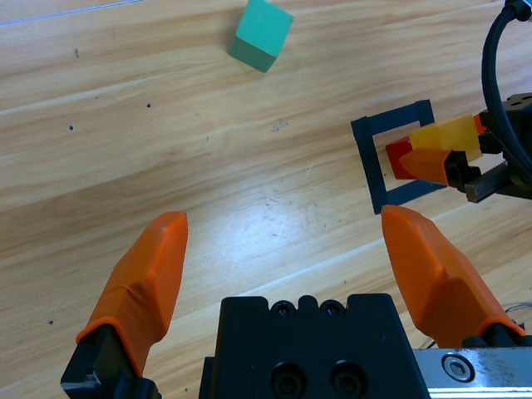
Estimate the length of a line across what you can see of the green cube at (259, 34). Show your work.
Real size: about 4.0 cm
Opposite edges: (238, 25), (283, 44)
Size in the image = sqrt((283 - 238)^2 + (44 - 25)^2) = 49 px
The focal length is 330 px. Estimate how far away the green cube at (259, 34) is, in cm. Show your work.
Depth = focal length * real size / size in the image = 330 * 4.0 / 49 = 26.9 cm
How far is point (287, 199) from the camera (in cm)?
32.7
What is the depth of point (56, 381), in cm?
28.2
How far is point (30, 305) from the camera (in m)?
0.274
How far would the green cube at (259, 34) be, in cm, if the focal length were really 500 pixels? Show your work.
Depth = focal length * real size / size in the image = 500 * 4.0 / 49 = 40.8 cm
